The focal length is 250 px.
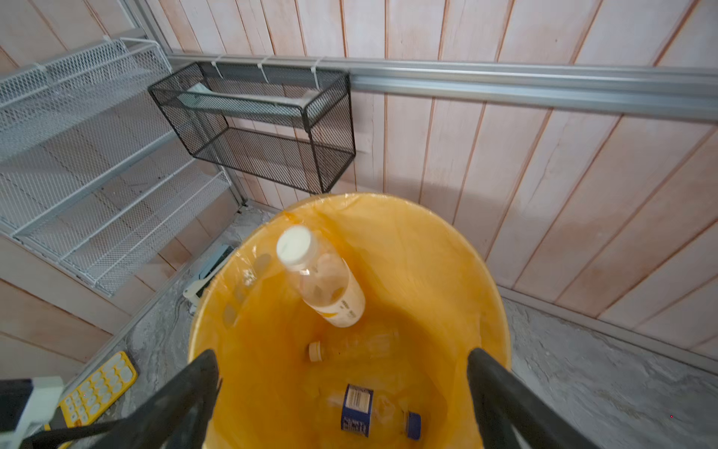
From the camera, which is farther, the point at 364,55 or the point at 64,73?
the point at 64,73

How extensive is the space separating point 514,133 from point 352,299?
308 mm

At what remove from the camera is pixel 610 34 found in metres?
0.249

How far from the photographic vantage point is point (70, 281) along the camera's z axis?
1.711ft

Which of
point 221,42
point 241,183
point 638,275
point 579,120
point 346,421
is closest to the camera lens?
point 579,120

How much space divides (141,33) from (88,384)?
25.91 inches

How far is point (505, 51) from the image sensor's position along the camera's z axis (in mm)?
294

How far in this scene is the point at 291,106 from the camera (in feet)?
0.971

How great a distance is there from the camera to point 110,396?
0.472 m

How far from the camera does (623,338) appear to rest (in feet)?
1.421

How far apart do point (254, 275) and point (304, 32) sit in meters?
0.354

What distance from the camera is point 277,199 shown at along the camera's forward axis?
0.748 metres

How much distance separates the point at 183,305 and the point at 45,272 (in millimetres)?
248

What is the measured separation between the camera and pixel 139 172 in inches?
21.95

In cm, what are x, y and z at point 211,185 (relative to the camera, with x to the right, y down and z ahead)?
(-30.4, -7.7, 58.8)

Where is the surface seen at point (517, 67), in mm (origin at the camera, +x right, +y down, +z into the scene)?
(200, -162, 284)

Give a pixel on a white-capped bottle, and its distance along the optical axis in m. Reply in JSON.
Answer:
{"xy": [326, 283], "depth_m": 0.285}
